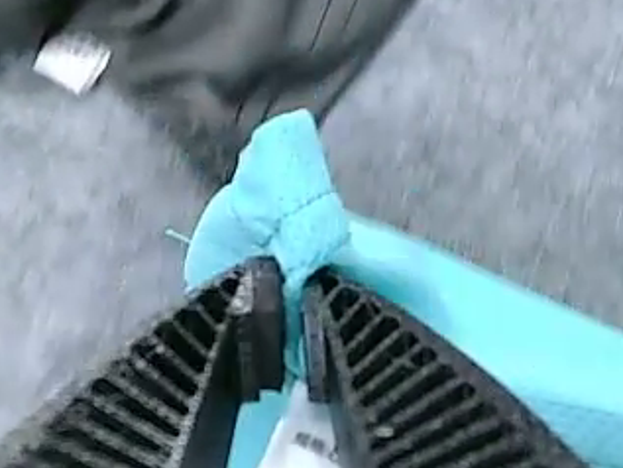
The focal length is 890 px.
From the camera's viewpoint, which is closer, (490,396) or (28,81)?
(490,396)

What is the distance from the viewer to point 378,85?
0.715 ft

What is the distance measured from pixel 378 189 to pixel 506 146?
3.3 cm

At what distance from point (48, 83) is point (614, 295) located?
144 millimetres

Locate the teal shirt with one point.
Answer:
(280, 199)

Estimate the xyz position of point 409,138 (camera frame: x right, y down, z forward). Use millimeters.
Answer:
(24, -23, 218)

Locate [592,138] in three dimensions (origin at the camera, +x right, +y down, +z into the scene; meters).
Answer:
(0.069, -0.023, 0.217)

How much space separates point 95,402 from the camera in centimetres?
9.8

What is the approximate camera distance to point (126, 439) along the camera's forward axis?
0.315 ft

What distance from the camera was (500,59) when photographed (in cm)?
21.9

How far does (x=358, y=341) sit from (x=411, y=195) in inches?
4.11

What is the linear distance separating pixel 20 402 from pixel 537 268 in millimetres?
122

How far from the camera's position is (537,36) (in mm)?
219

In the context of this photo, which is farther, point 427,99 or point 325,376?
point 427,99

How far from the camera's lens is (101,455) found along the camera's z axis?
9.4 centimetres

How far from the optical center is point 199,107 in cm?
20.8

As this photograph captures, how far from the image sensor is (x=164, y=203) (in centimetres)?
21.3

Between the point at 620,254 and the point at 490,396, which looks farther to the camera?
the point at 620,254
